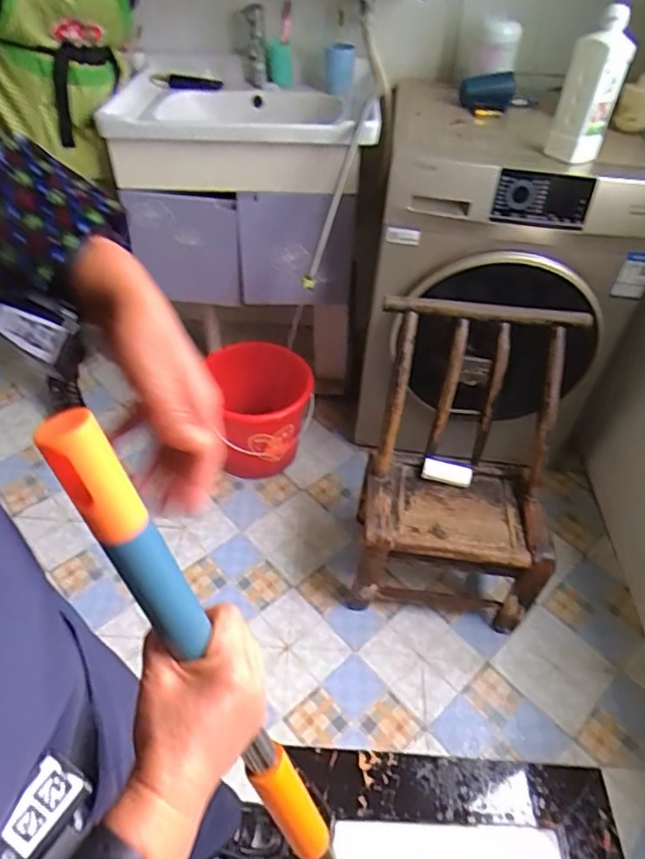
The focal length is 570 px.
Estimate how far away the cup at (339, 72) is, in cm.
153.7
